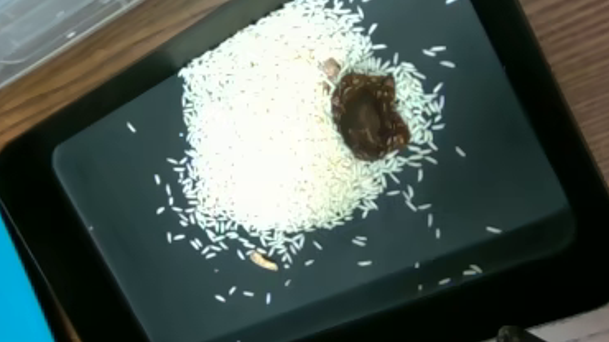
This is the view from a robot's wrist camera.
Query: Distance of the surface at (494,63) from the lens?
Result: about 0.258 m
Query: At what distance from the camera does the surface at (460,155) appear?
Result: about 0.270 m
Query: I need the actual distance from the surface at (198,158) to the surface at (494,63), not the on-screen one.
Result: about 0.156 m
